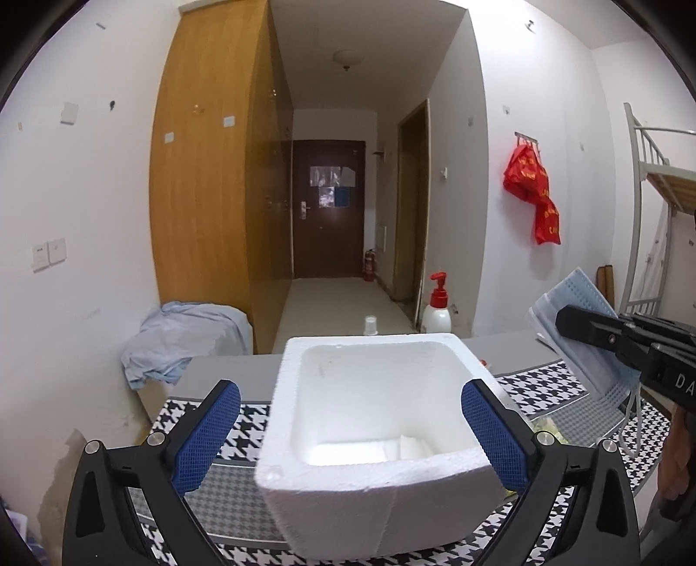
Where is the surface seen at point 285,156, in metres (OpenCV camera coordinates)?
(-0.760, -1.721, 2.753)

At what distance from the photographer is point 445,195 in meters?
1.713

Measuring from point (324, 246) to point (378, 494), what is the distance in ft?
12.608

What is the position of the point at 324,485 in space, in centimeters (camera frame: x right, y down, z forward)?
(-1.3, 9.2, 11.3)

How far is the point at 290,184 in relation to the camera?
3469 millimetres

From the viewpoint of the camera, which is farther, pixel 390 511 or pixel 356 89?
pixel 356 89

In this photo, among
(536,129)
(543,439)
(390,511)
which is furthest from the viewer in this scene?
(536,129)

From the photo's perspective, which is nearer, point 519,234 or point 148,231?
point 148,231

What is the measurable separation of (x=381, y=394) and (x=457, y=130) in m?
1.801

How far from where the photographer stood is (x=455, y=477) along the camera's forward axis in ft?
0.379

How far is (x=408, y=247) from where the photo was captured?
282.1 centimetres

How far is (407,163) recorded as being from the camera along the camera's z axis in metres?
2.500

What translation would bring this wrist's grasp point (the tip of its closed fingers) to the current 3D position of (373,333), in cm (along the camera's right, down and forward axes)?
(3.6, 1.3, 27.9)

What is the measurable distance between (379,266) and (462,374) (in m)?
3.501

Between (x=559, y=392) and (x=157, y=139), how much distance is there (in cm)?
190.2

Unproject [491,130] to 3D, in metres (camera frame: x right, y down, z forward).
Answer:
(0.778, -0.947, 1.094)

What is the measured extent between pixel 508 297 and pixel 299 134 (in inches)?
134.36

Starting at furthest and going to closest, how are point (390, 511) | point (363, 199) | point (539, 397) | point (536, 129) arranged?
point (363, 199) → point (536, 129) → point (539, 397) → point (390, 511)

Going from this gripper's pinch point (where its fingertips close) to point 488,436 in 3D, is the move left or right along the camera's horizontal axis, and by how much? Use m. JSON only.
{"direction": "right", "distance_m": 0.051}

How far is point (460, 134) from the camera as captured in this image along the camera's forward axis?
1.366 m

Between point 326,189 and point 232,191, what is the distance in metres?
2.623

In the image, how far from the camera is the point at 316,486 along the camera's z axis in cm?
11.2

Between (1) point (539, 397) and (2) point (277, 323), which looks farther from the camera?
(2) point (277, 323)

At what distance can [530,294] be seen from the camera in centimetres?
145.8

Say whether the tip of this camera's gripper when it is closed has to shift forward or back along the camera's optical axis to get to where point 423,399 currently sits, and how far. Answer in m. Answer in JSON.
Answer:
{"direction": "forward", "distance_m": 0.150}

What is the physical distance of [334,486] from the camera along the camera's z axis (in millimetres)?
112

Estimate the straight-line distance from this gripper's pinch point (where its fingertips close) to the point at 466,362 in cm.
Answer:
14.4
